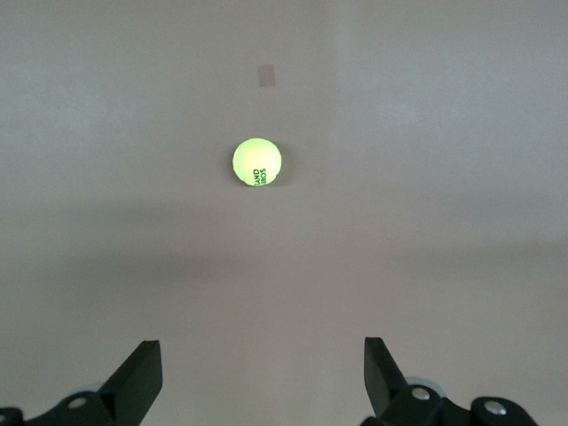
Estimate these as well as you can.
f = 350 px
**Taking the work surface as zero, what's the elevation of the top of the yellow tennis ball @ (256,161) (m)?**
The top of the yellow tennis ball @ (256,161) is 0.061 m above the work surface.

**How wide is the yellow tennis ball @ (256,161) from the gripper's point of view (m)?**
Measured across, the yellow tennis ball @ (256,161) comes to 0.067 m.

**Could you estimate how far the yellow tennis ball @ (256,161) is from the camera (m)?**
The distance from the camera to the yellow tennis ball @ (256,161) is 0.466 m.

